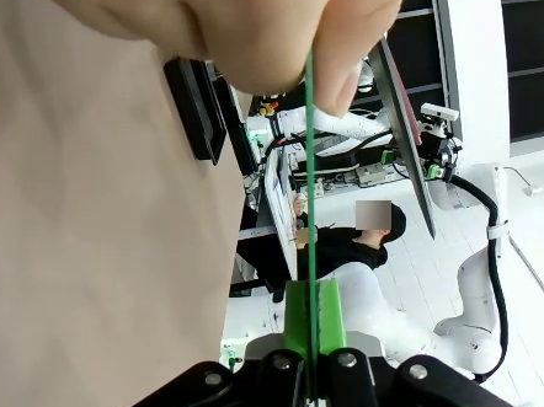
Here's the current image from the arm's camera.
**The surface at (443, 91): how much farther than the surface at (271, 198), in cm? Format: JSON**
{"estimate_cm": 277}

**distance from camera to the surface at (271, 214), in cm? Format: JSON**
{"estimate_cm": 206}

**Depth of the surface at (492, 128) from the viewer, in cm? Format: JSON**
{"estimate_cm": 454}

**If you measured straight from the surface at (271, 214) to the surface at (443, 91) with a ruler, what would you get, in cm? Format: JSON**
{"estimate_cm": 357}

**i need the depth for the surface at (122, 276)
(Unit: cm) Format: JSON**
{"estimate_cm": 40}

**Between the surface at (404, 46) and the surface at (89, 143), which is nearer the lens? Format: JSON**
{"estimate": "surface at (89, 143)"}

**Straight-line distance, the surface at (122, 276) to the surface at (271, 198), in cm? Format: JSON**
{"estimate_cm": 157}

